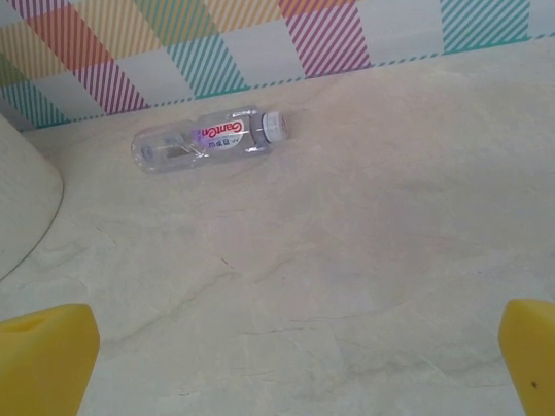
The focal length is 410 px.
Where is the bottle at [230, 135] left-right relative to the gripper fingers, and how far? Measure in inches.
2.6 in to the left
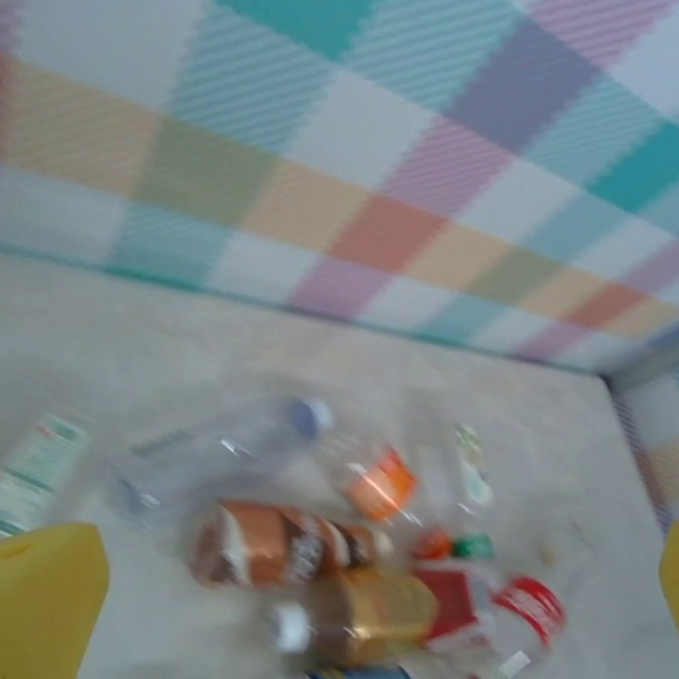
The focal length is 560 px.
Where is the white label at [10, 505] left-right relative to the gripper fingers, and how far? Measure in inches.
8.1 in to the left
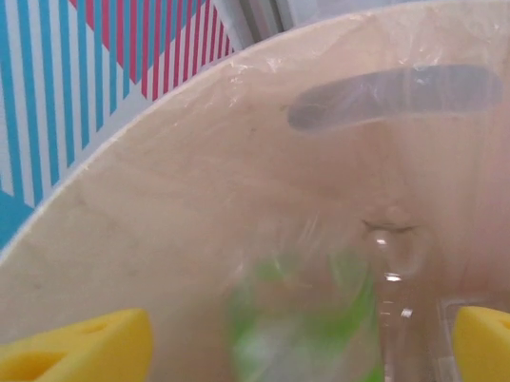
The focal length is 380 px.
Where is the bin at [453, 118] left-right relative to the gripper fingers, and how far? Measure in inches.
2.6 in to the right
